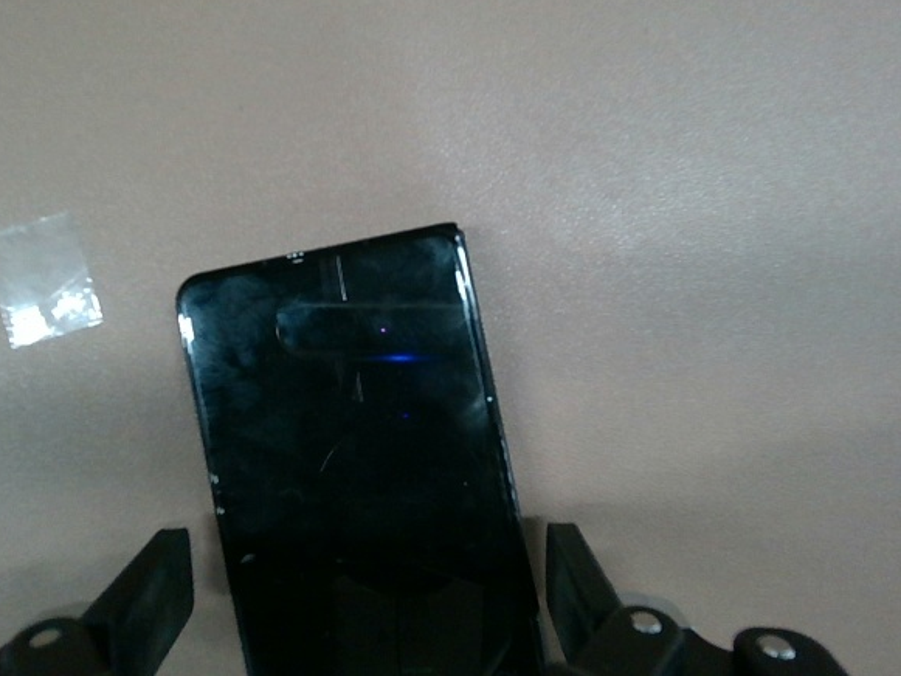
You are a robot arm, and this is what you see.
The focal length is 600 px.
Query: Please find the distance between the phone at 351,430 and the gripper's fingertips.
A: 12 mm B: 80 mm C: 22 mm D: 42 mm
Result: D
